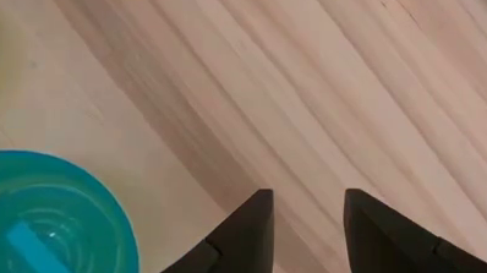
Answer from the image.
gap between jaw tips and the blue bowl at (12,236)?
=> 20.1 cm.
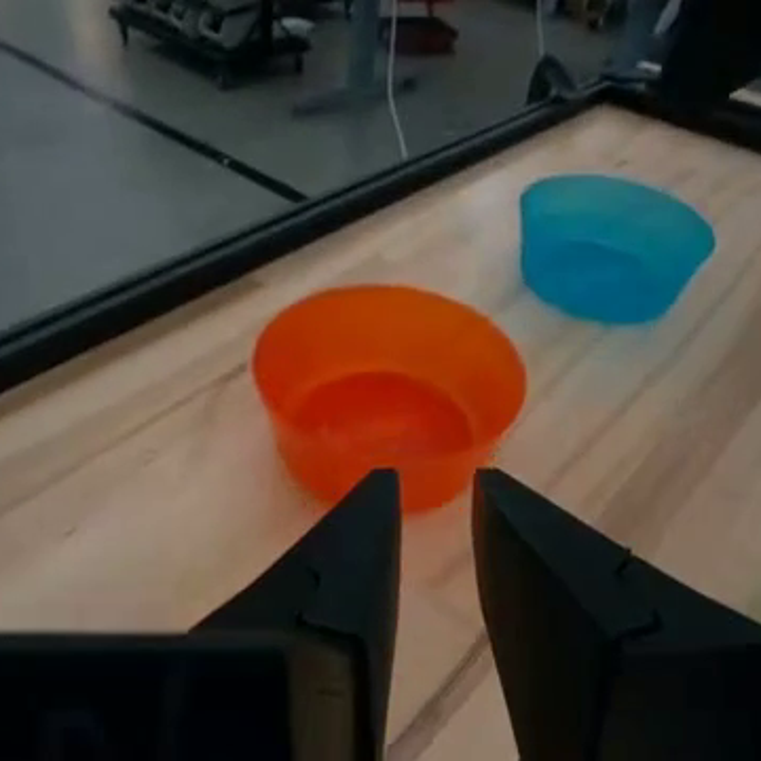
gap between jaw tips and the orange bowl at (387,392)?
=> 23.9 cm.
